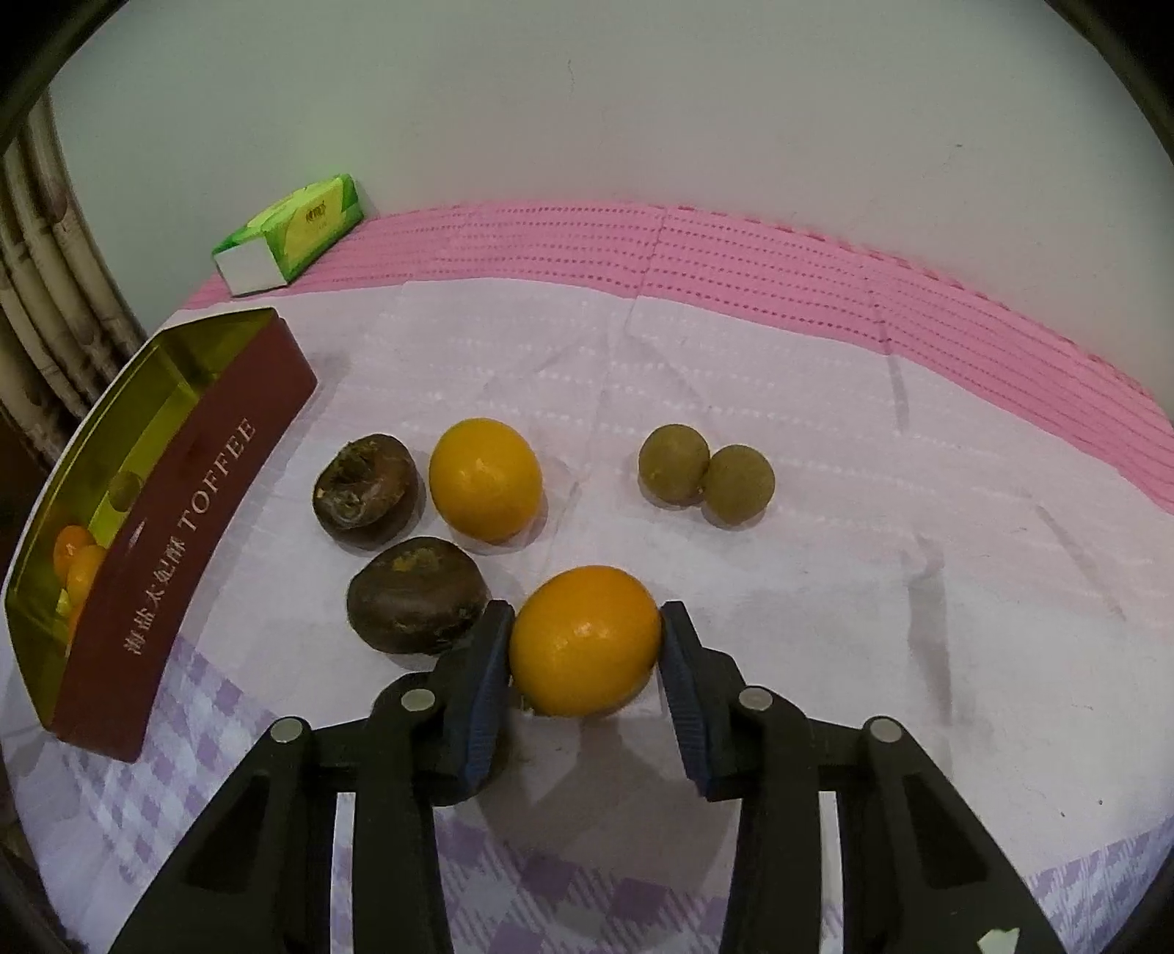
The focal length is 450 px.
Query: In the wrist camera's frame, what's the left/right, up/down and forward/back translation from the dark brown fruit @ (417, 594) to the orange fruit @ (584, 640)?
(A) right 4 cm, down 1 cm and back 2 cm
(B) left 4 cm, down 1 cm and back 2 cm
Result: A
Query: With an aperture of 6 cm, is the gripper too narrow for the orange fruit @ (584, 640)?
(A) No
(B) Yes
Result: A
